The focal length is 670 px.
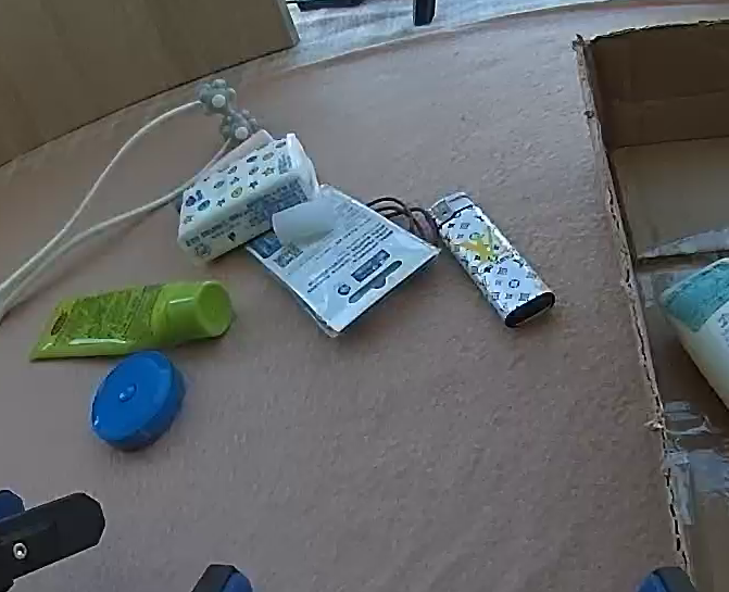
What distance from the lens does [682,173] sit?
0.281m

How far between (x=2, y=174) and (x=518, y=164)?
1.840 ft

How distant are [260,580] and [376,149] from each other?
24.7 centimetres

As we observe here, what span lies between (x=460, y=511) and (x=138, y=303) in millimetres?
213

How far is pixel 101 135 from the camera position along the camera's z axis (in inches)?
22.54

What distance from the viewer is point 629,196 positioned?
0.281 metres

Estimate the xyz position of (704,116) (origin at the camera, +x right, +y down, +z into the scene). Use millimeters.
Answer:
(158, -91, 284)

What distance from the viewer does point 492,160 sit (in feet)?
1.113

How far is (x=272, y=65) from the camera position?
52.4cm

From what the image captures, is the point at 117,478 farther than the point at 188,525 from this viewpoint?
Yes

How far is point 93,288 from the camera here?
1.321 feet

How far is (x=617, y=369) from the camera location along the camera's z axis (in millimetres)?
234

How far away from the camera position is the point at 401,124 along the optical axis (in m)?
0.391

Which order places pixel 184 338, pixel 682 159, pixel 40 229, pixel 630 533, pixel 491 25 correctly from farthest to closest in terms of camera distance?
pixel 40 229 → pixel 491 25 → pixel 184 338 → pixel 682 159 → pixel 630 533

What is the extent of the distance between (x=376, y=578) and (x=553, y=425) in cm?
8.3

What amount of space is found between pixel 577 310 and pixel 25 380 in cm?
31.7

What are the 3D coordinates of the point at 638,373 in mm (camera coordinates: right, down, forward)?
(100, 27, 230)

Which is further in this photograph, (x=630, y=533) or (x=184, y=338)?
(x=184, y=338)

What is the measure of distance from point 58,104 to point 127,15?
0.125 m

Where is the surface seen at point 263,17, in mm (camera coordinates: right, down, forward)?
(-87, -232, 521)

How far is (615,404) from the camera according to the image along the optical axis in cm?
22.5

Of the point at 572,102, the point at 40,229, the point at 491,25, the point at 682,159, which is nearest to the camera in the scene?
the point at 682,159

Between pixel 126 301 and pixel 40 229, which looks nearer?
pixel 126 301
